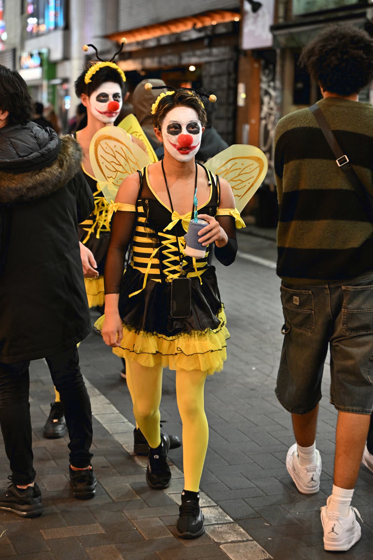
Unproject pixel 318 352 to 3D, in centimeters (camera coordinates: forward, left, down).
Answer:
(684, -61, 34)

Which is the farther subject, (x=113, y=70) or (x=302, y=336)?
(x=113, y=70)

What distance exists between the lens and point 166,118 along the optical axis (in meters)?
6.99

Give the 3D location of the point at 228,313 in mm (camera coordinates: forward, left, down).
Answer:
(15391, -439, 346)

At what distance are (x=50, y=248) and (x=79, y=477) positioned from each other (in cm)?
135

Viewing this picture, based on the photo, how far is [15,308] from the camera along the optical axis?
6.62m

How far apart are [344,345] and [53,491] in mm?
1840

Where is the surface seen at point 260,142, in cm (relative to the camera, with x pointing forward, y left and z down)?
(3308, -165, -309)

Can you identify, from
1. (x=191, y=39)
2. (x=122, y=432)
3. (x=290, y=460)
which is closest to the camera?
(x=290, y=460)

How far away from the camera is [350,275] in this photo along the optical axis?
6584 mm

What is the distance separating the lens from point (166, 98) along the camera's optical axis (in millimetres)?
7050

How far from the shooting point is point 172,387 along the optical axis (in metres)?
10.9

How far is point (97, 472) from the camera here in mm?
8003

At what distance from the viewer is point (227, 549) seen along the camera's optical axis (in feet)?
21.3

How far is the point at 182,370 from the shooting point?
270 inches

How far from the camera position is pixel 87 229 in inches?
377

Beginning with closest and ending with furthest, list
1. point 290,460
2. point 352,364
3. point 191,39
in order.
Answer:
point 352,364 → point 290,460 → point 191,39

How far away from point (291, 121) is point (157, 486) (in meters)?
2.10

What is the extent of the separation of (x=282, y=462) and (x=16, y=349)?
2.26 metres

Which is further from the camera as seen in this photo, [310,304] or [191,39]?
[191,39]

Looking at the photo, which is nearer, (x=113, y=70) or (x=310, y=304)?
(x=310, y=304)

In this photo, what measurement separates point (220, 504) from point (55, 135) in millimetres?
1993

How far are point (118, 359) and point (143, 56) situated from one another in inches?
1312
